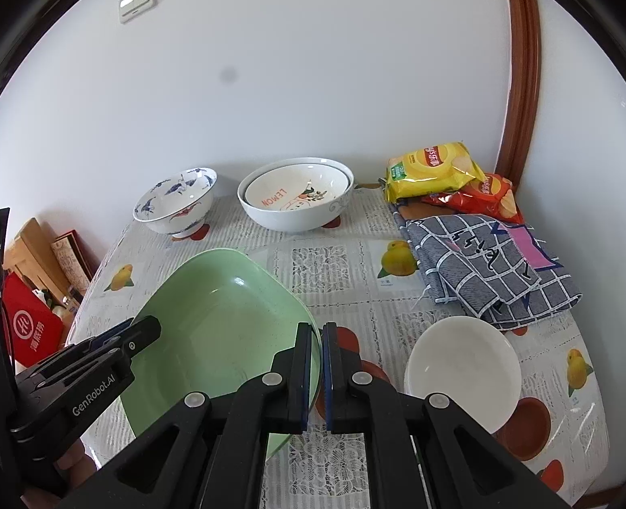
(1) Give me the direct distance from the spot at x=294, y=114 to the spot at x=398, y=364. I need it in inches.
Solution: Around 18.2 in.
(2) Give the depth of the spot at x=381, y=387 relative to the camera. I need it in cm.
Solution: Close to 6.8 cm.
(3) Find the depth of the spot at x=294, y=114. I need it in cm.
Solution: Approximately 43.9 cm.
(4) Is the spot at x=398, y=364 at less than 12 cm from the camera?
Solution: no
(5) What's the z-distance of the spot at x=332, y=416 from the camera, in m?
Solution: Close to 0.061 m.
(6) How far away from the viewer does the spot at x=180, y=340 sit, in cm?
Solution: I'd say 17.8 cm.
